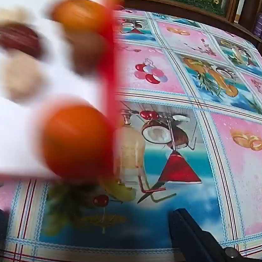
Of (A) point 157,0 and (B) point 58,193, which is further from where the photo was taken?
(A) point 157,0

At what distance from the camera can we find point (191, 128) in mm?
174

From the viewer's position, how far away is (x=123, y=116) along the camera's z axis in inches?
6.55

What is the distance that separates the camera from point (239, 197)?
0.441 feet

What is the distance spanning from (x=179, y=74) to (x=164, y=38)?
0.148 metres

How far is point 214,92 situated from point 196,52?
0.438ft

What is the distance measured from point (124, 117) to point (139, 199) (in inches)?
2.86

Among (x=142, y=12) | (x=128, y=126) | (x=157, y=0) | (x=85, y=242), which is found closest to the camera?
(x=85, y=242)

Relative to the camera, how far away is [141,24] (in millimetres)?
367

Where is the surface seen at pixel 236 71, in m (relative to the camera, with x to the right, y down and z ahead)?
(0.204, -0.116, 0.316)

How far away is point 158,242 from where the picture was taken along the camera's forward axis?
10.2 cm

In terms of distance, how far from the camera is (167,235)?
0.105 metres

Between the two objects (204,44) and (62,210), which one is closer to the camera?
(62,210)

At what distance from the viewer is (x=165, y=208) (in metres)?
0.118

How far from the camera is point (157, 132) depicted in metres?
0.162

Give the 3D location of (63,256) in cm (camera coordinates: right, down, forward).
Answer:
(-3.4, 6.9, 8.5)

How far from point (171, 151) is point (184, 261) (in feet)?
0.271
